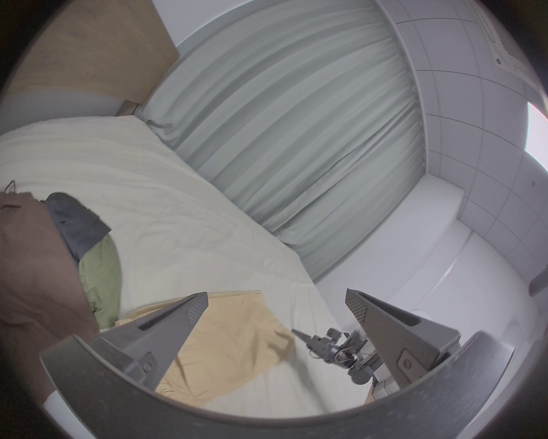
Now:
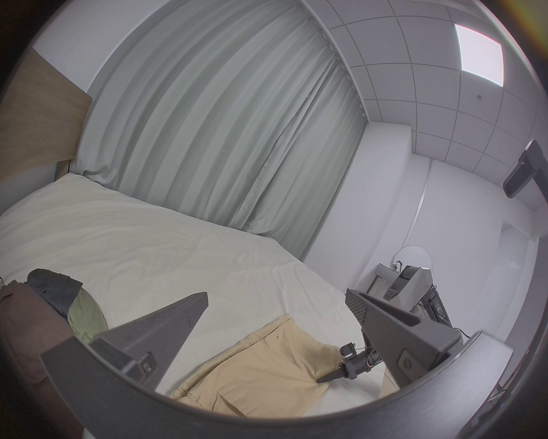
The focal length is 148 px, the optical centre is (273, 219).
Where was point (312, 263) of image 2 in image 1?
[324, 292]
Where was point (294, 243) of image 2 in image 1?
[314, 265]
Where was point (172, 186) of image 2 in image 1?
[225, 168]
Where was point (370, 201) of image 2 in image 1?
[401, 252]
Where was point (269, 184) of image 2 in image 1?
[314, 200]
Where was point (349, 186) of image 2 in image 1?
[387, 230]
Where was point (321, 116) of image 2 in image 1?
[385, 153]
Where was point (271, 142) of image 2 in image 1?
[331, 161]
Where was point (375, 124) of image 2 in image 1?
[431, 178]
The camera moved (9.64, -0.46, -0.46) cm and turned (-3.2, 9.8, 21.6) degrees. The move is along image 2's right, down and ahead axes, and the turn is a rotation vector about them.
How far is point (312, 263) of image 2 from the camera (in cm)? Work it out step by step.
Same point in image 1: (324, 292)
Lens distortion: too large to triangulate
Estimated depth ≈ 225.8 cm
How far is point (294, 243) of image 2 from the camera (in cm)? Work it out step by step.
Same point in image 1: (314, 265)
Lens distortion: small
With the camera's turn undone = (314, 265) rotated by (3.2, -9.8, -21.6) degrees = (300, 242)
Parallax in x = 300 − 294 = 6 px, too small to triangulate
Estimated depth ≈ 212.8 cm
